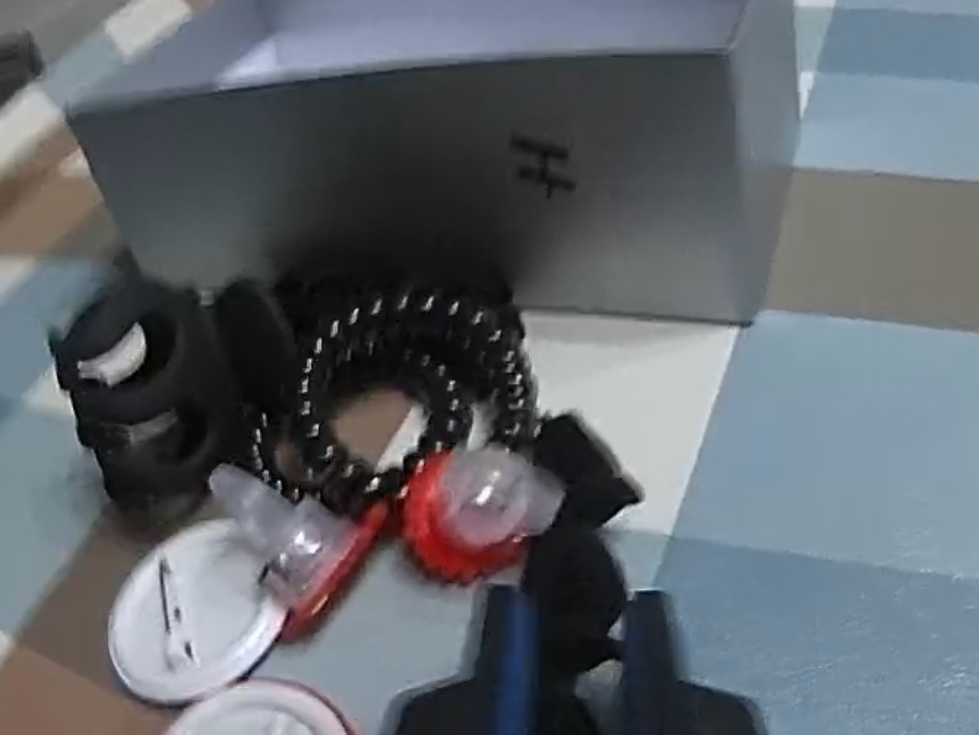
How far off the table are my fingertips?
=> 1.6cm
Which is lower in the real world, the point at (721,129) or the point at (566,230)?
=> the point at (566,230)
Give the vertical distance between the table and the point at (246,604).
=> 0.0cm
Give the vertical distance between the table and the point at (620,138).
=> 4.6cm
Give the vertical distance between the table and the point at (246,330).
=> 2.9cm
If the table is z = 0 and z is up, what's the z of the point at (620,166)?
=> 4.0cm
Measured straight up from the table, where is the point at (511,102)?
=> 5.4cm
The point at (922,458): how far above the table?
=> 0.0cm
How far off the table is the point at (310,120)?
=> 5.2cm
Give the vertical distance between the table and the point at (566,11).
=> 3.7cm
